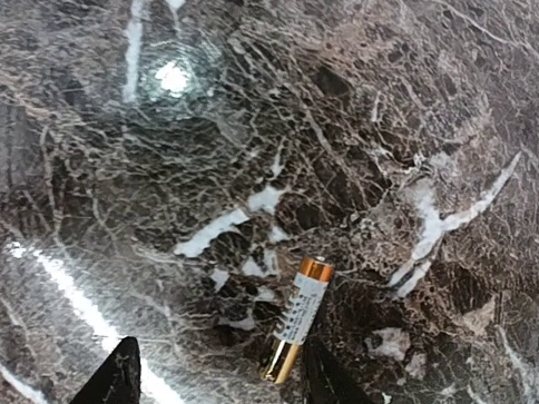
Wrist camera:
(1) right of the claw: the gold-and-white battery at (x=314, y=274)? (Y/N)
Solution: Y
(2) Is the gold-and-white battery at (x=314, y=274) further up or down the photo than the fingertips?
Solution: up
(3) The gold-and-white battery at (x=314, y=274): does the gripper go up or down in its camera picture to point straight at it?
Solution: up
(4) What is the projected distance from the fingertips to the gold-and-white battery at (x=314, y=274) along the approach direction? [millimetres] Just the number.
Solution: 20
